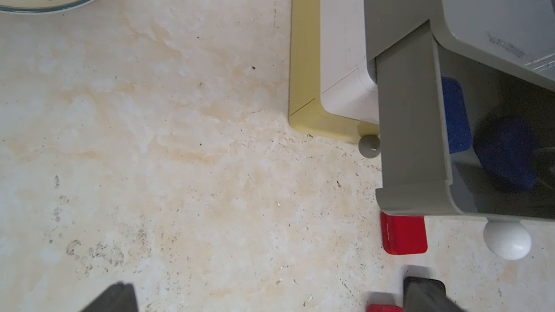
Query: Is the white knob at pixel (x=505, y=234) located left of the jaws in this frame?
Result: No.
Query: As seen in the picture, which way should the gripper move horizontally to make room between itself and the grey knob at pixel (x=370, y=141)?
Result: Left.
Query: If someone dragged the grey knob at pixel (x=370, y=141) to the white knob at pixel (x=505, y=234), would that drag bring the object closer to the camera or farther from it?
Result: Closer.
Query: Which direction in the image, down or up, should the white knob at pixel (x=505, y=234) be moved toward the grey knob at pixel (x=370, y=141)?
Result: Up.
